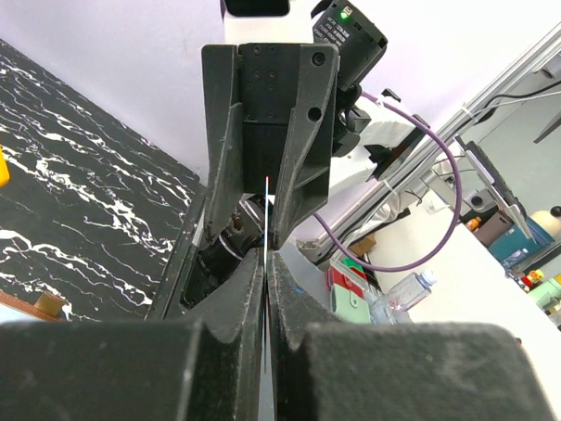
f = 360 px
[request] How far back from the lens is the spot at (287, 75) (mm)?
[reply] 231 mm
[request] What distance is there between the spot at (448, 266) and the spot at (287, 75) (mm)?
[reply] 2821 mm
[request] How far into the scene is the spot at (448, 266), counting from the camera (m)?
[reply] 2.715 m
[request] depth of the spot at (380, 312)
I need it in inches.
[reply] 34.4 in
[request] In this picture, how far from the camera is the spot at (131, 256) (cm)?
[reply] 47.2 cm
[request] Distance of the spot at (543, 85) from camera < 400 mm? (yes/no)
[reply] no
